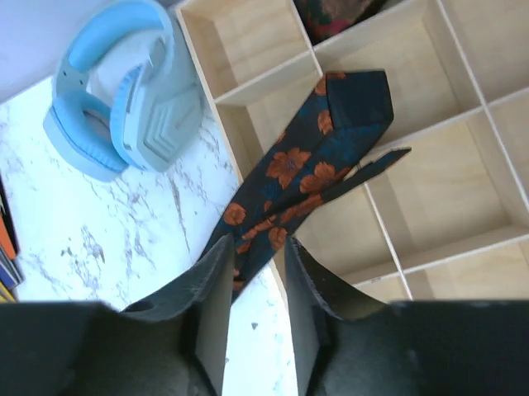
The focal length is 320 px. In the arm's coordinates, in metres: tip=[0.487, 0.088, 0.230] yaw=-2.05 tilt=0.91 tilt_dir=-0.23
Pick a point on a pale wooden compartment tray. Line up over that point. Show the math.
Pale wooden compartment tray: pixel (436, 228)
Going straight down, the gripper lands at: (319, 218)
Offset right in the image ≈ 0.114 m
Offset up in the image ≈ -0.009 m
Image right, in the arm's axes = (cos(yaw), sin(yaw)) = (cos(-2.05), sin(-2.05)) = (-0.461, -0.887)
Image up, in the arm's axes = (-sin(yaw), cos(yaw)) = (0.887, -0.461)
Move = offset right · image right + offset up · image up = 0.114 · (-0.461, -0.887) + (-0.009) · (0.887, -0.461) = (-0.061, -0.097) m
Goal = tip + move = (0.487, 0.088) + (-0.061, -0.097) = (0.426, -0.009) m
Distance to move = √((-0.061)² + (-0.097)²) = 0.115 m
Lined up to begin with (within 0.02 m)? 0.115 ≥ 0.02, so no
